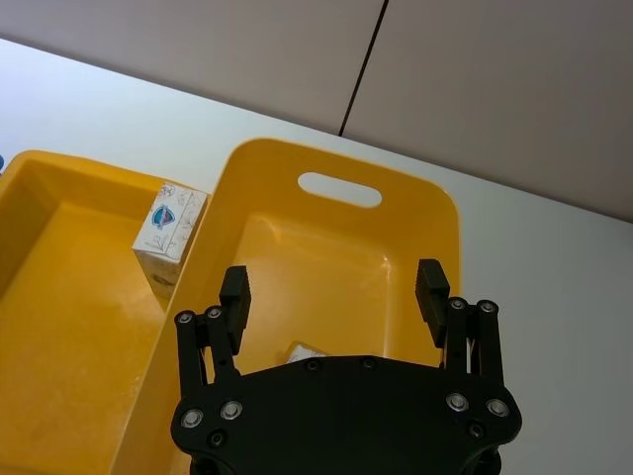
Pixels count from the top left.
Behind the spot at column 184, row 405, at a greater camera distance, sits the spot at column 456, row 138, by 14 inches.
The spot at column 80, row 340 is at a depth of 13 inches.
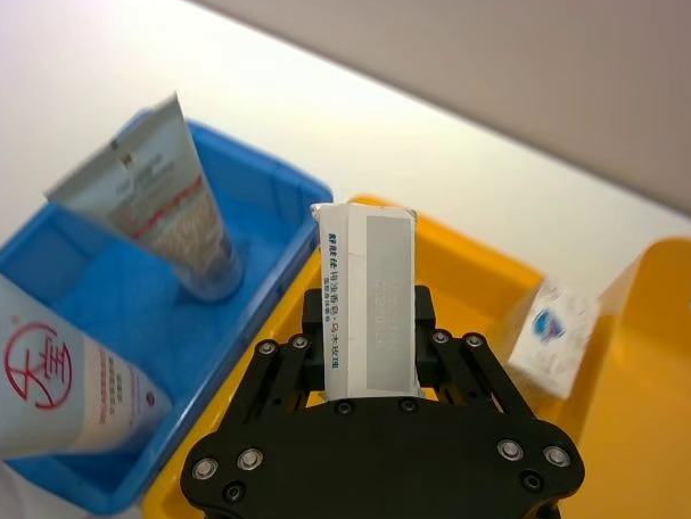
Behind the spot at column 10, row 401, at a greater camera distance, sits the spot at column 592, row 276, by 8 inches.
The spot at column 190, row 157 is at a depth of 9 inches.
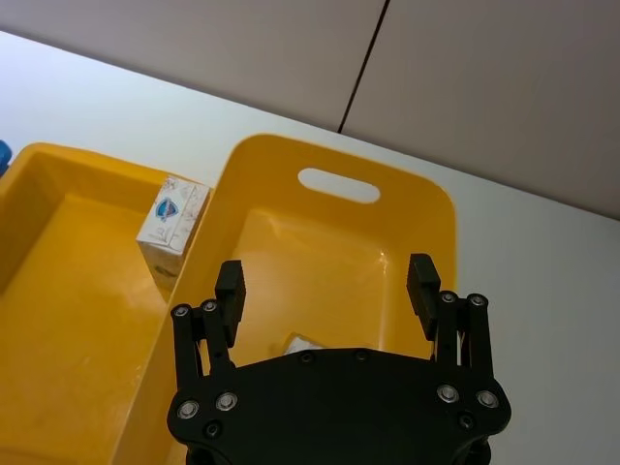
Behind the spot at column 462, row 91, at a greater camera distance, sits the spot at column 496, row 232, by 3 inches.
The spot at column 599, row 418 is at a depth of 16 inches.
